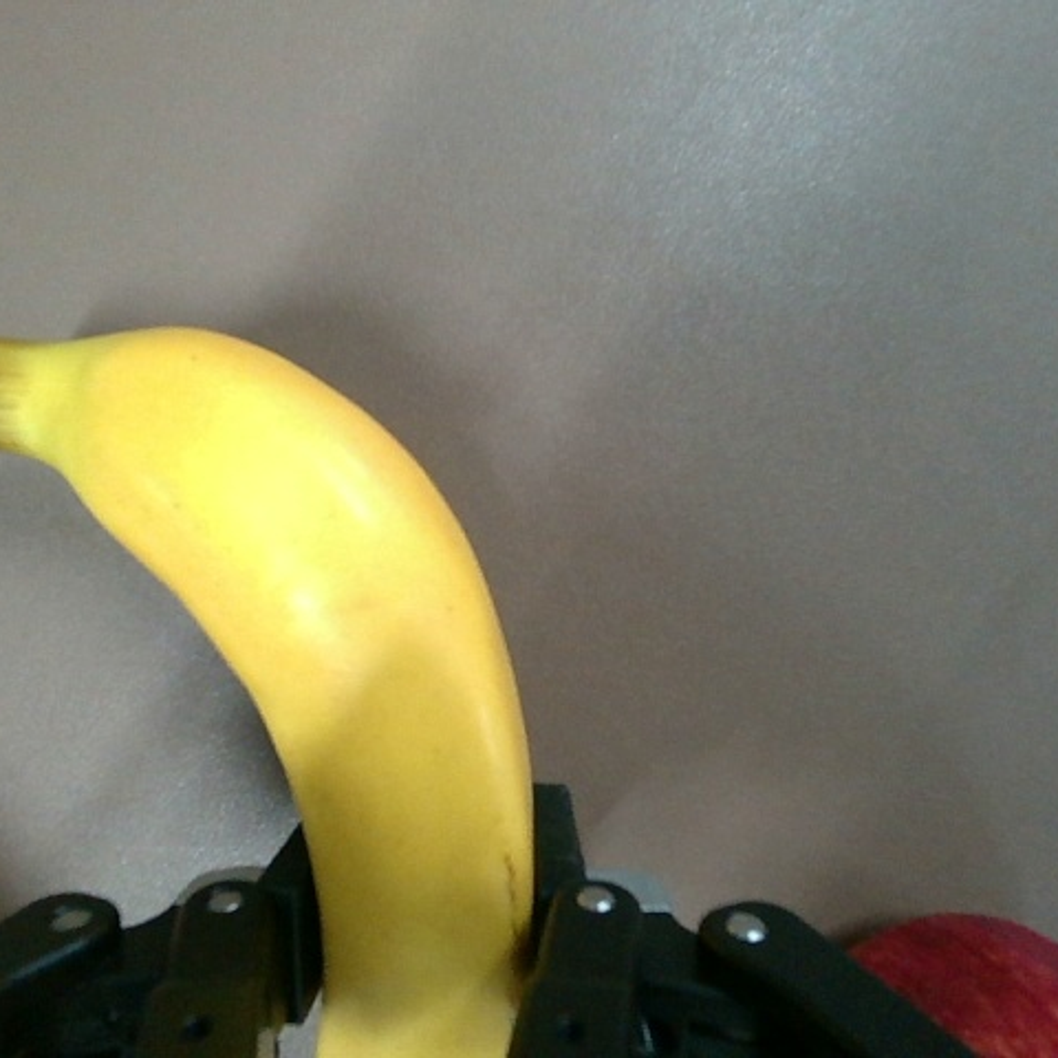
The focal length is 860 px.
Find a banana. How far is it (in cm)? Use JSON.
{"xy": [303, 538], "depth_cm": 11.1}
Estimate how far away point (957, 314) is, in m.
0.165
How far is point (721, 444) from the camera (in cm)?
16.6
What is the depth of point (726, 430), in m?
0.166
